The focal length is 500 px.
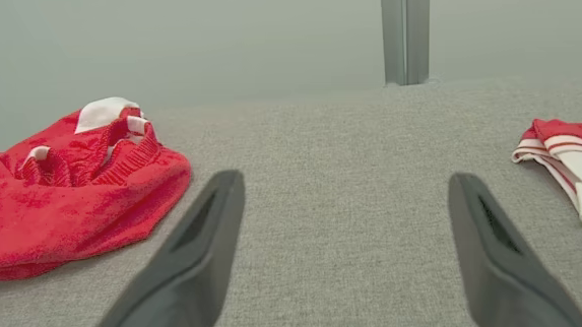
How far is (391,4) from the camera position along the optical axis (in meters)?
0.757

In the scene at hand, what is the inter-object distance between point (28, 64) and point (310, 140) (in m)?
0.622

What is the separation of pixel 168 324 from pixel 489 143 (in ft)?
1.091

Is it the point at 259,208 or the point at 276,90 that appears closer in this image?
the point at 259,208

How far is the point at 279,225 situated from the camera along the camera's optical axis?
31.2 centimetres

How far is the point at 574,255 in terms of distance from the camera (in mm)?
253

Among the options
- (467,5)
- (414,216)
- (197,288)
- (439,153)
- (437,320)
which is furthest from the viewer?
(467,5)

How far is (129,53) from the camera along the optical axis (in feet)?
2.654

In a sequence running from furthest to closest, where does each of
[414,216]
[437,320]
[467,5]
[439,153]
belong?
[467,5]
[439,153]
[414,216]
[437,320]

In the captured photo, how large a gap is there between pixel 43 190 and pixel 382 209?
0.719 feet

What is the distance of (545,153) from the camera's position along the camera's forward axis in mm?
309

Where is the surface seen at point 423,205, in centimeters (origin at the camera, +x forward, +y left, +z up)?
(30.7, -8.4, -2.7)

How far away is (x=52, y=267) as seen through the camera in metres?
0.313

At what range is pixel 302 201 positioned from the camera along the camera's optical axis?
1.085 ft

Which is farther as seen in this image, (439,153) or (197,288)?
(439,153)

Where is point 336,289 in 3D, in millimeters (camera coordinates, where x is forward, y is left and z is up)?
(263, -25, -68)

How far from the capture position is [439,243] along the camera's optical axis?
0.277m

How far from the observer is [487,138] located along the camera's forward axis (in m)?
0.364

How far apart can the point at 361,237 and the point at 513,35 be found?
62.8 cm

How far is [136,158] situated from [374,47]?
0.521m

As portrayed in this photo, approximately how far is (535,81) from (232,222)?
0.437 m

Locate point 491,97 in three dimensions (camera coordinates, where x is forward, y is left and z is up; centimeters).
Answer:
(42.8, -17.8, 5.9)

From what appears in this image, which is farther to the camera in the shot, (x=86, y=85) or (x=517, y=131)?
(x=86, y=85)
